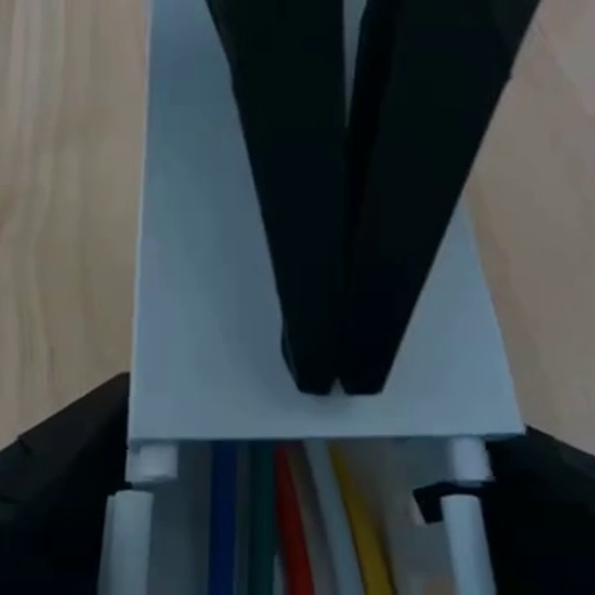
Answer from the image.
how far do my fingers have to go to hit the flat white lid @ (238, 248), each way 1 cm left; 3 cm up; 1 cm back
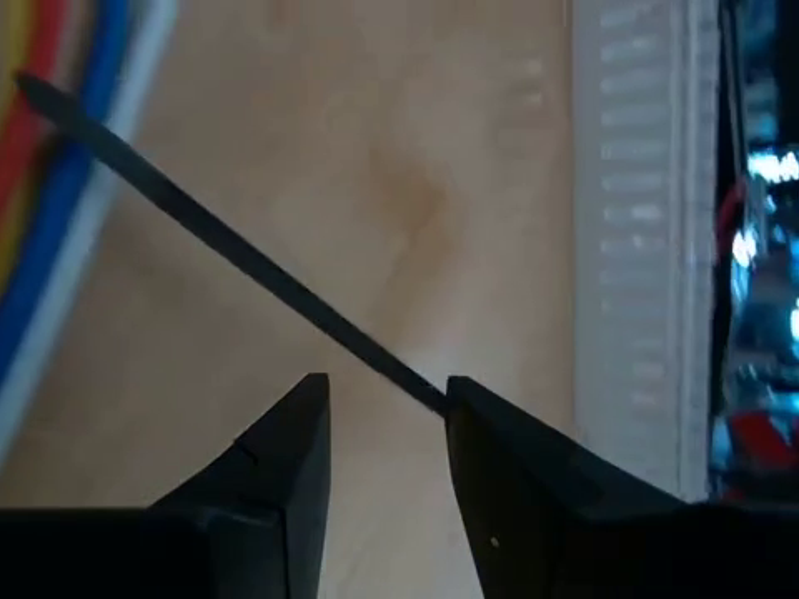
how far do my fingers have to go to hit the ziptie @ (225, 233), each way 3 cm left; 3 cm up; 1 cm forward
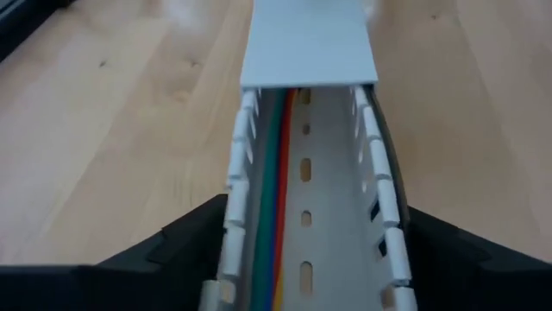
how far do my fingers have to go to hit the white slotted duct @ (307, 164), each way 0 cm right; 1 cm up; 3 cm forward
